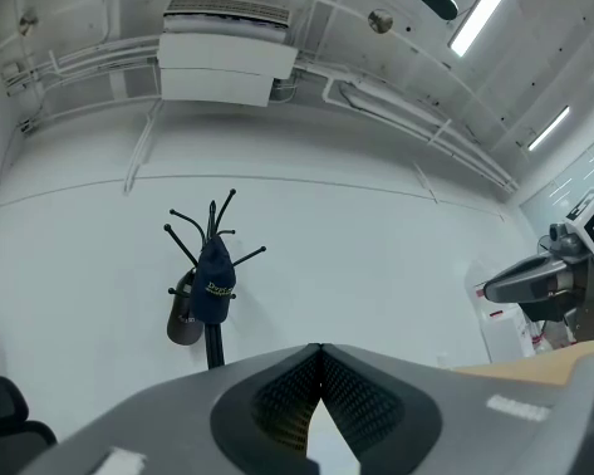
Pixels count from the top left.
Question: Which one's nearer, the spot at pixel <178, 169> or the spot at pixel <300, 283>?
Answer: the spot at pixel <300, 283>

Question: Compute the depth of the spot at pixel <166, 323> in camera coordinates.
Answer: about 63.2 cm

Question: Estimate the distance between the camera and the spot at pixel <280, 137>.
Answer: about 152.4 cm

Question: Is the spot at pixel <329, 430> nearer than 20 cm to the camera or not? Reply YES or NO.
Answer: NO

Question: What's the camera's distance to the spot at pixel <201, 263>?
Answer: about 53.3 cm

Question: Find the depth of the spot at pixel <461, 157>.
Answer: about 188.5 cm

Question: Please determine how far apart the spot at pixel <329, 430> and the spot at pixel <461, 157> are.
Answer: about 307.1 cm

